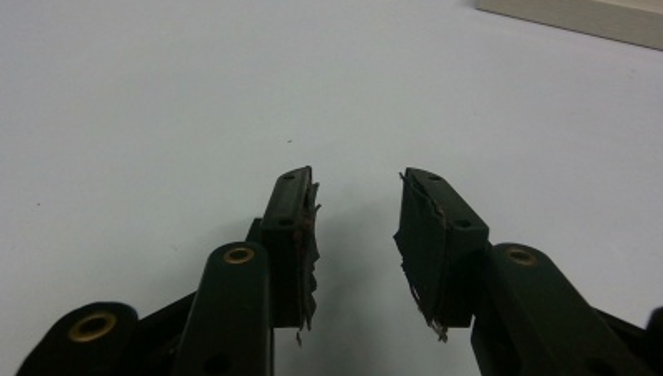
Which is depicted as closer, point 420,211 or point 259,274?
point 259,274

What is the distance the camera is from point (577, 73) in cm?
19.5

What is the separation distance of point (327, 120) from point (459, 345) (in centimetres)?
11.1

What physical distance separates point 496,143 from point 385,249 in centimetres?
7.7

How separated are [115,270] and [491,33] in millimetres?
229

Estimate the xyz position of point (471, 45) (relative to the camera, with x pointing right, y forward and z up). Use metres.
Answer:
(0.080, 0.207, 0.082)

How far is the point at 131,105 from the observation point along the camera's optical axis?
179 millimetres

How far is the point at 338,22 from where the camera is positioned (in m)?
0.218

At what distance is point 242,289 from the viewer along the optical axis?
63 millimetres

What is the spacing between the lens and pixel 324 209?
5.81 inches

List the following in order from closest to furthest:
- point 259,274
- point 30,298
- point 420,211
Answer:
point 259,274 → point 420,211 → point 30,298

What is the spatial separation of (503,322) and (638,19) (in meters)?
0.242

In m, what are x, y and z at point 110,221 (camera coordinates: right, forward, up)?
(-0.090, 0.143, -0.013)

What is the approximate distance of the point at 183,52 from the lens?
20.3 centimetres

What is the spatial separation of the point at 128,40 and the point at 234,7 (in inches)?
2.63

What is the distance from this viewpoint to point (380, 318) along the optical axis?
123 millimetres

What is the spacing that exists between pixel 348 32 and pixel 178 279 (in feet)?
0.540

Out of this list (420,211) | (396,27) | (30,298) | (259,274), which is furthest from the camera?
(396,27)

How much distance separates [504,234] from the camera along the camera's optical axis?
142mm

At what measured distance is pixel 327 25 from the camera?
216 millimetres

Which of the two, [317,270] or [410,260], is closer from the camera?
[410,260]

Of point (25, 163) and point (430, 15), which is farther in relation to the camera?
point (430, 15)

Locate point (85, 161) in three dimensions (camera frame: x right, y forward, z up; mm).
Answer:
(-111, 159, 12)
